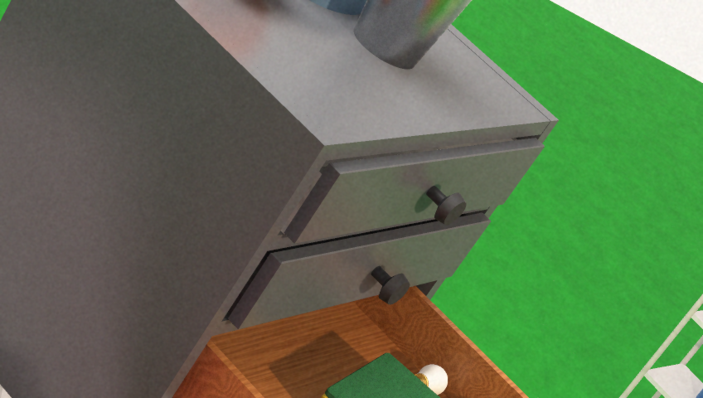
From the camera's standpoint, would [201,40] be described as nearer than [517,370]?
Yes

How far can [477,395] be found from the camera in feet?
4.89

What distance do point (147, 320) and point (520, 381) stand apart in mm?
2577

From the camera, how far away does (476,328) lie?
385.9 cm

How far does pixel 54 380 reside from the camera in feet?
4.35

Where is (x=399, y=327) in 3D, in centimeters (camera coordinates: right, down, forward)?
(4.3, 11.7, 153.1)

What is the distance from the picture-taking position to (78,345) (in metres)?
1.31

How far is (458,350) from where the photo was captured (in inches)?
58.98

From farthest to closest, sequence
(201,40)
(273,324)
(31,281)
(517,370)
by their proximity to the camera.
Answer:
1. (517,370)
2. (273,324)
3. (31,281)
4. (201,40)

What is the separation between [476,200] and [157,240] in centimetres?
29.7

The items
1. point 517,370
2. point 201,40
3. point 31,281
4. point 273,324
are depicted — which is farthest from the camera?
point 517,370

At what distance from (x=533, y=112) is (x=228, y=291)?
1.173 ft

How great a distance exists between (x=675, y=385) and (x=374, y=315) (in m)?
1.95

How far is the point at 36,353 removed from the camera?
1335 millimetres

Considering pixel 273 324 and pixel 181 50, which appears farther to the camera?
pixel 273 324

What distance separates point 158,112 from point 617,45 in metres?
5.18

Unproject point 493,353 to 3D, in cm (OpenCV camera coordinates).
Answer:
(32.0, 34.8, 380.7)

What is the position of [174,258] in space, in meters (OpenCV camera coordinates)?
(-0.131, 0.044, 1.248)

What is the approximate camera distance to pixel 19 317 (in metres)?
1.34

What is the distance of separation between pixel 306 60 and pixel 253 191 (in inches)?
4.90

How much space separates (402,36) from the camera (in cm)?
133.8

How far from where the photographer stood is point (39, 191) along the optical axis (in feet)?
4.32
